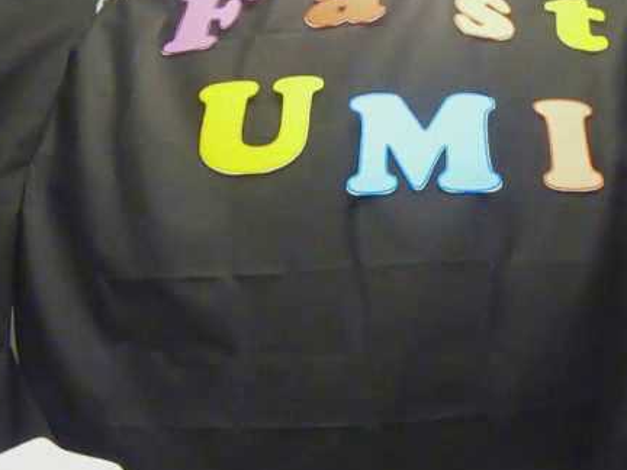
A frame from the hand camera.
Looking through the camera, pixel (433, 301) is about 106.9 cm away.
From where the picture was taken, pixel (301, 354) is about 106.8 cm away.
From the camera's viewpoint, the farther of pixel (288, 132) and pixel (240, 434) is pixel (288, 132).
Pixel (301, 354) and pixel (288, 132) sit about 64.4 cm from each other.
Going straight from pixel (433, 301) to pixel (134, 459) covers 89.6 cm.
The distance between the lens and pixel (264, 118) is 126.7 cm.
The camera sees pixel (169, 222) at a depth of 119.2 cm.
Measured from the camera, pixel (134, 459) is 104.8 cm away.
